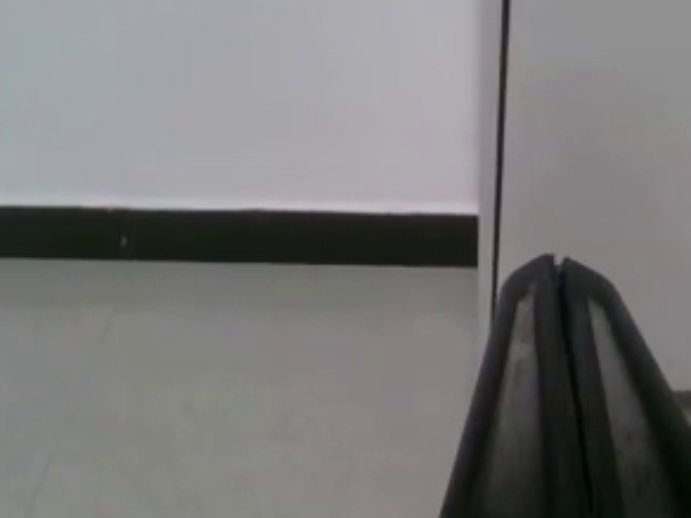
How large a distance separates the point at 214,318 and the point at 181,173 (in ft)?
0.469

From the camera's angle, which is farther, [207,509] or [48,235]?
[48,235]

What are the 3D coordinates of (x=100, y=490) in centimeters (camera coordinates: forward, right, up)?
(68.6, -20.4, -19.8)

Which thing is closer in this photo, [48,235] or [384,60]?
[384,60]

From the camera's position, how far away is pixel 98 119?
75.7 cm

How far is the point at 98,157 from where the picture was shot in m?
0.784

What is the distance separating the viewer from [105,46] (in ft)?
2.327

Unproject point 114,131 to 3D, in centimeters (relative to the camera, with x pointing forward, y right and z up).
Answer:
(76.4, -20.5, 11.5)

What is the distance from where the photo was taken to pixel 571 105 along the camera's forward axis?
390 millimetres

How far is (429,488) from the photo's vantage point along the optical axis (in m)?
0.648

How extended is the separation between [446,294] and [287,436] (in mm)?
214

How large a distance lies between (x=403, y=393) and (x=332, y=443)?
8.0cm

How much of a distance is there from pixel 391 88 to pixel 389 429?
304 millimetres

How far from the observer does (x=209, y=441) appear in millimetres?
706

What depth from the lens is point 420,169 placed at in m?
0.741

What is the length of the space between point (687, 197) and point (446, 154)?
329 mm

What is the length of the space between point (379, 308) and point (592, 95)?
0.427 meters

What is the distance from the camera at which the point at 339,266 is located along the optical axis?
82.0 centimetres

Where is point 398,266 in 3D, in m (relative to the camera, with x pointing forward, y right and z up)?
(0.809, 0.058, -0.008)

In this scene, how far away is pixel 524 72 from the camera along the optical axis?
382 millimetres
